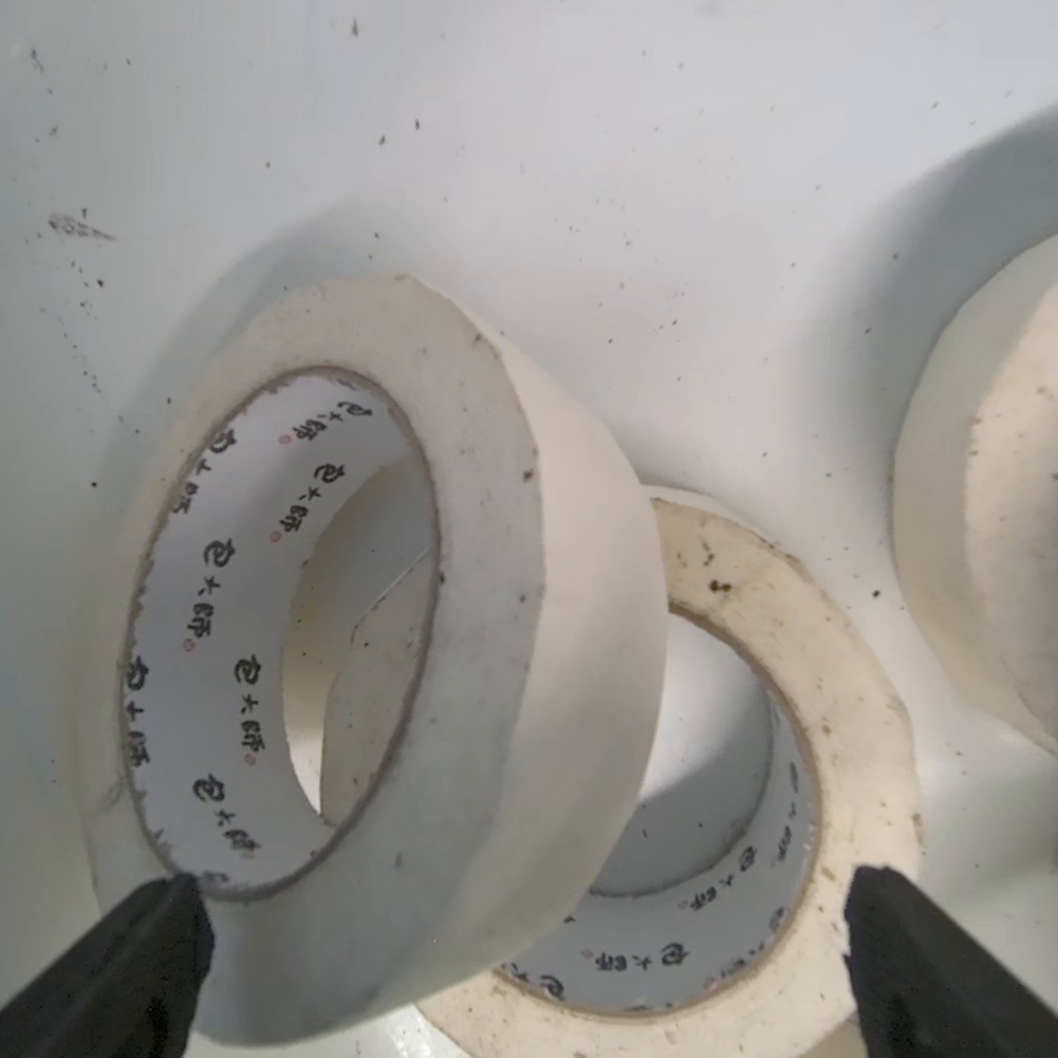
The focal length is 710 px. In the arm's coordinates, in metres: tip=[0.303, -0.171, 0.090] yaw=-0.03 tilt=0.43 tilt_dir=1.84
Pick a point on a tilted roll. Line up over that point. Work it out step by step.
Tilted roll: at (490, 564)
Where the gripper would land: (532, 854)
Gap right in the image ≈ -0.004 m
Gap up in the image ≈ 0.038 m
Image right, in the arm's axes = (cos(yaw), sin(yaw)) = (cos(-0.03), sin(-0.03)) = (1.000, -0.030)
Image up, in the arm's axes = (-sin(yaw), cos(yaw)) = (0.030, 1.000)
Move = gap right · image right + gap up · image up = -0.004 · (1.000, -0.030) + 0.038 · (0.030, 1.000) = (-0.003, 0.038) m
Target = tip + move = (0.303, -0.171) + (-0.003, 0.038) = (0.300, -0.133) m
Length of the move = √((-0.003)² + 0.038²) = 0.038 m
Lined up before the move (within 0.02 m)? 0.038 ≥ 0.02, so no
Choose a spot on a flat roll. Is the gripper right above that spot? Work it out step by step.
Flat roll: at (845, 706)
Where the gripper would land: (532, 854)
Gap right in the image ≈ 0.052 m
Gap up in the image ≈ 0.007 m
Image right, in the arm's axes = (cos(yaw), sin(yaw)) = (cos(-0.03), sin(-0.03)) = (1.000, -0.030)
Image up, in the arm's axes = (-sin(yaw), cos(yaw)) = (0.030, 1.000)
Move = gap right · image right + gap up · image up = 0.052 · (1.000, -0.030) + 0.007 · (0.030, 1.000) = (0.052, 0.005) m
Target = tip + move = (0.303, -0.171) + (0.052, 0.005) = (0.355, -0.166) m
Length of the move = √(0.052² + 0.005²) = 0.052 m
Lined up (within 0.02 m)? 0.052 ≥ 0.02, so no
